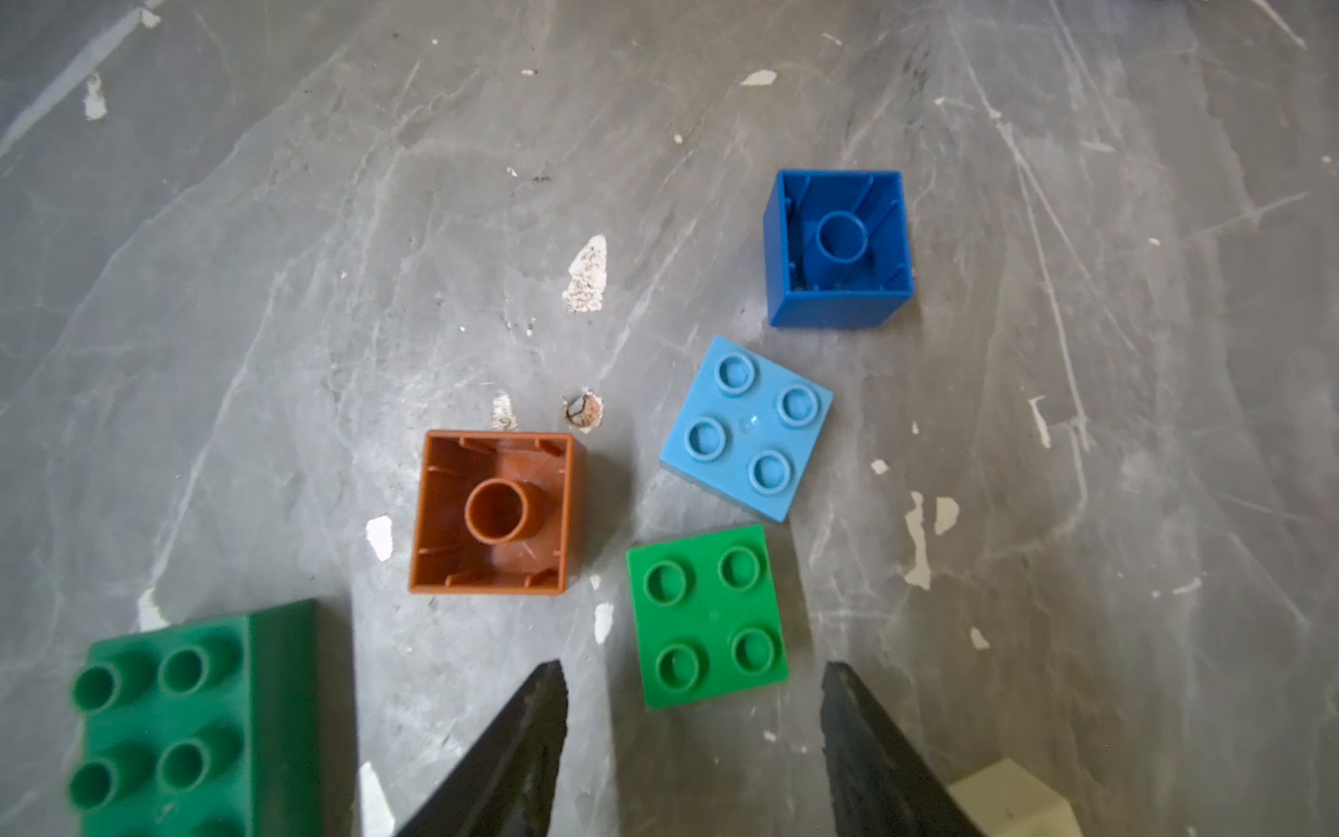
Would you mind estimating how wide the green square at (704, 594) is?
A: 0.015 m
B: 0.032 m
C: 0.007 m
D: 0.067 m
B
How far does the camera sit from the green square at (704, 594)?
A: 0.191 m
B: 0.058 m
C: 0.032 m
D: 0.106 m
D
